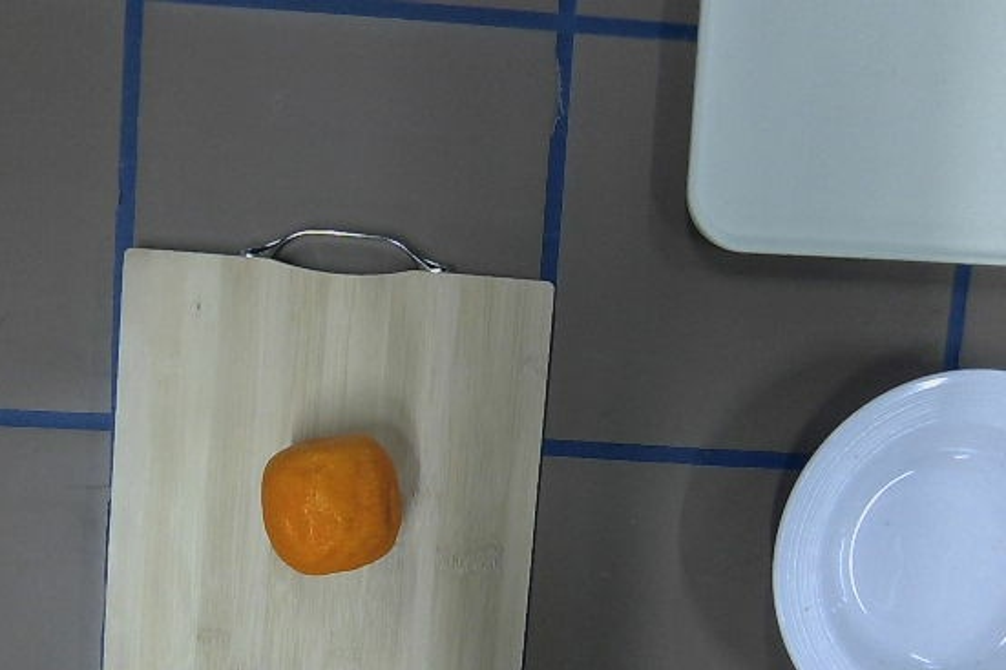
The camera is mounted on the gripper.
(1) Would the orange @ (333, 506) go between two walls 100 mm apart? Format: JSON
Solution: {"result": true}
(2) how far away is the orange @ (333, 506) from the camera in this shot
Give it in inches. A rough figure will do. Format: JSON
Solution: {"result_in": 16}
